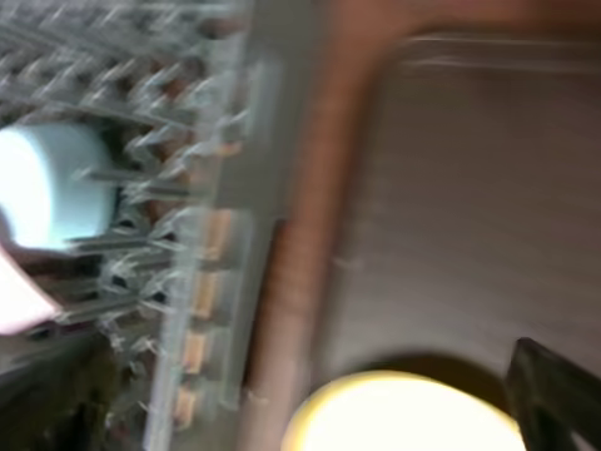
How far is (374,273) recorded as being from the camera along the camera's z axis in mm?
290

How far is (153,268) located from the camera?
36.2 cm

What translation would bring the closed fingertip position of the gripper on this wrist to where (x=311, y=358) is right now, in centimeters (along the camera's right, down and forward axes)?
(0.7, 6.8, 21.6)

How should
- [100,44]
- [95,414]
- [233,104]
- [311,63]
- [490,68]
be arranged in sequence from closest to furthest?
[95,414], [233,104], [490,68], [311,63], [100,44]

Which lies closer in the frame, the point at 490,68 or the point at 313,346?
the point at 490,68

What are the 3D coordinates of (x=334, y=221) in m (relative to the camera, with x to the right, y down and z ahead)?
(0.025, -0.003, 0.301)

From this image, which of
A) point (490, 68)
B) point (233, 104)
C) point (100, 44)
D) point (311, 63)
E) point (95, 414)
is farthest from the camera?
point (100, 44)

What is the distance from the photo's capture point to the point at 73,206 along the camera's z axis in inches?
12.09

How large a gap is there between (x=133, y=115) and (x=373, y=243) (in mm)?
235

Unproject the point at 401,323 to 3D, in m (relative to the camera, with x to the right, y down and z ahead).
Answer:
(0.070, 0.069, 0.283)

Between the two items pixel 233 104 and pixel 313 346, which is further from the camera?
pixel 313 346

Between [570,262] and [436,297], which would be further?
[436,297]

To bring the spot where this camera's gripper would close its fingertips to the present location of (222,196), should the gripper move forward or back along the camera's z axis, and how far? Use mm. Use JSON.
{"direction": "forward", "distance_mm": 151}

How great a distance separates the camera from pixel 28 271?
1.068 ft

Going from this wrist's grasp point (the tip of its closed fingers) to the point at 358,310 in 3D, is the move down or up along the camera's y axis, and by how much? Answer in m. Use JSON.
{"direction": "down", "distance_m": 0.027}

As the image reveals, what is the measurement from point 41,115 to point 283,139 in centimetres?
28.9

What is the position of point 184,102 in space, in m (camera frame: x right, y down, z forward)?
(-0.097, -0.104, 0.341)

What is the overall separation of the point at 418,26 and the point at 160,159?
234 mm

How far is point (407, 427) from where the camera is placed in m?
0.28

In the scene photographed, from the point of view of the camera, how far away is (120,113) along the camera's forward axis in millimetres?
352

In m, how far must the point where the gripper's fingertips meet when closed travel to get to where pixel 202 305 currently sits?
0.17

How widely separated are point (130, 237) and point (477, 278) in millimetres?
275

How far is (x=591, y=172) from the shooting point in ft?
0.77

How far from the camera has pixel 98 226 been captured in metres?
0.33

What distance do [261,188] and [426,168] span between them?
4.46 inches

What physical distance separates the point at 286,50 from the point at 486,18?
131 millimetres

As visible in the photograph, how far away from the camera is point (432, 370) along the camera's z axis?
0.28 metres
